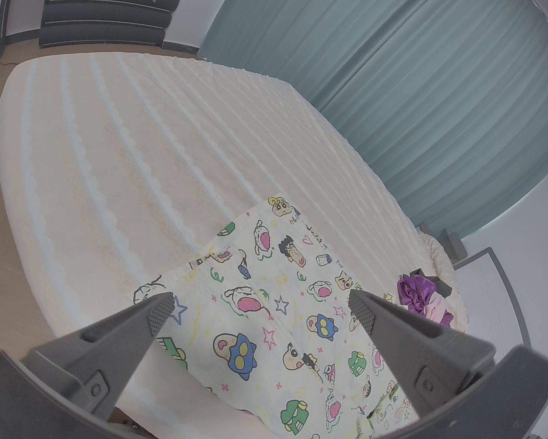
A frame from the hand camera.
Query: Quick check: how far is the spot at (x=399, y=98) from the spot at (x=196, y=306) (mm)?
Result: roughly 1668 millimetres
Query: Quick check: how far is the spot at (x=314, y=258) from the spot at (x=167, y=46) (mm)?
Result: roughly 2339 millimetres
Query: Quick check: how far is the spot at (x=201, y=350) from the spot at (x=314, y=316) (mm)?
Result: roughly 185 millimetres
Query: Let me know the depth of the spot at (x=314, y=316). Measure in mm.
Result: 282 millimetres or so.
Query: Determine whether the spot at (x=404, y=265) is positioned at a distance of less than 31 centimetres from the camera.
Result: No.
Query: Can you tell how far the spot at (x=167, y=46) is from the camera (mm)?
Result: Approximately 1245 millimetres.
